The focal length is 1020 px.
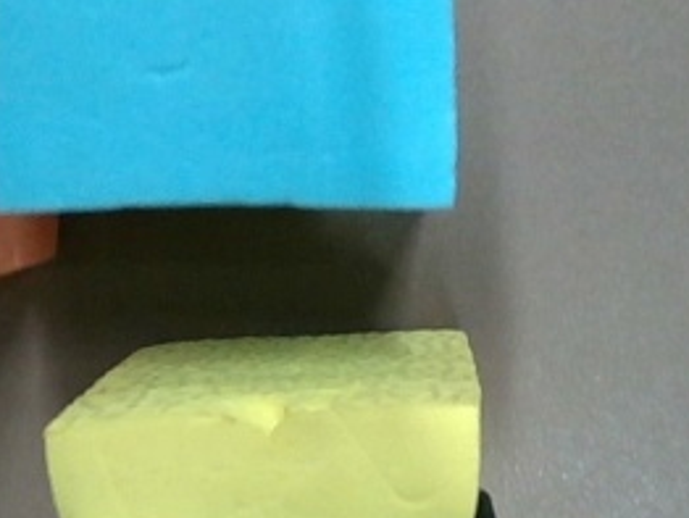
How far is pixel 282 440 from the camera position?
5.09 inches

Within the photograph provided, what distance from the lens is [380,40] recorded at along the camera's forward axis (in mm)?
129

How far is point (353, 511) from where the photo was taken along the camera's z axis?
5.14 inches

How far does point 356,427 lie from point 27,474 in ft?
0.304

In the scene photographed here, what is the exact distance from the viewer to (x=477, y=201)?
190 millimetres

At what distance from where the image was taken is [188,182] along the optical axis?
0.131m

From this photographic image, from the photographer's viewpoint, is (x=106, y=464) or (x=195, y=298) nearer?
(x=106, y=464)

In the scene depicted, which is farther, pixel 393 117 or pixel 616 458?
pixel 616 458

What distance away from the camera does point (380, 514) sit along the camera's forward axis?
5.14 inches

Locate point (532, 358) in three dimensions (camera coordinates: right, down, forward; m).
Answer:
(0.035, 0.018, 0.192)

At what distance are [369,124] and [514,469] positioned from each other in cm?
9.0

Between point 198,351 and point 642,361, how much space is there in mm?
83

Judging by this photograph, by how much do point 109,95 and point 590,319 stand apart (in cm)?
10.3

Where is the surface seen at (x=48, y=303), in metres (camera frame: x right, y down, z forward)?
(-0.055, 0.008, 0.193)

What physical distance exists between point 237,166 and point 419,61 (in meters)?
0.027

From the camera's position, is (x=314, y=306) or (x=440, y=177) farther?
(x=314, y=306)

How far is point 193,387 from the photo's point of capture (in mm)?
140

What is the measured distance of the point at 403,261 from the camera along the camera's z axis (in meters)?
0.191

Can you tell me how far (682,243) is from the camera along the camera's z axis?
0.624ft

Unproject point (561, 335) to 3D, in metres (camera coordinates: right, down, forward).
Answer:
(0.041, 0.014, 0.192)
